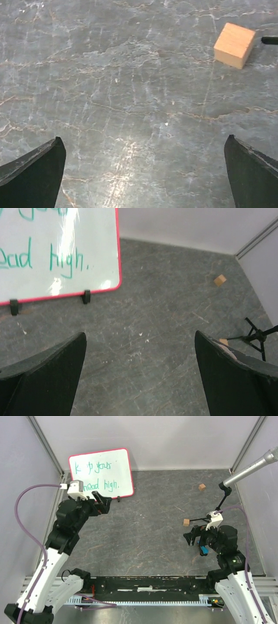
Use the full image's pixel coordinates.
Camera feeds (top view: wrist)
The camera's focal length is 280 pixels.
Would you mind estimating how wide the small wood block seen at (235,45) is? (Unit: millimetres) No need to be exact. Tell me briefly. 33 mm or so.
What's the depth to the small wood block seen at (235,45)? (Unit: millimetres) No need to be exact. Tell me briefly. Estimated at 266 mm.
